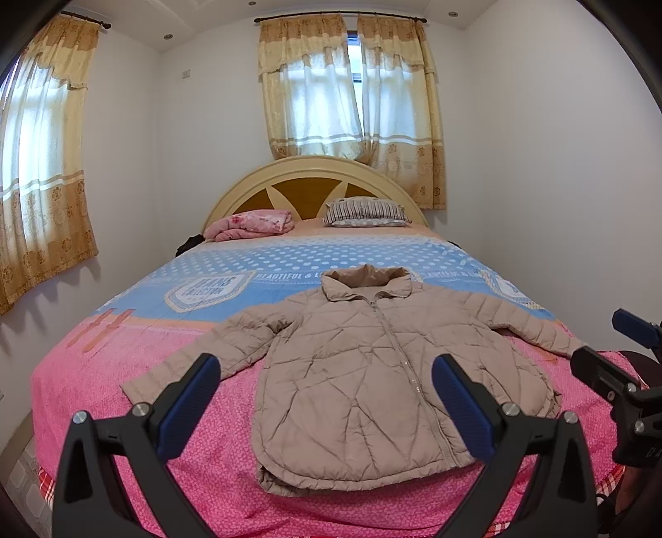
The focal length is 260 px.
How far is the spot at (x=171, y=370) located from the jacket located at (x=372, y=372)? Measure in m.
=> Close to 0.363 metres.
Depth estimate for the folded pink blanket, please. Measure in m.
=> 1.493 metres from the camera.
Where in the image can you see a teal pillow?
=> This photo doesn't show any teal pillow.
Q: distance between the spot at (x=225, y=482) and the spot at (x=277, y=401)? Measure in m.
=> Best guess: 0.144 metres.
Give a pixel on the headboard, and its distance along the optical axis in m.
=> (x=314, y=181), 1.863 metres
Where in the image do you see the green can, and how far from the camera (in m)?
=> I can't see the green can here.
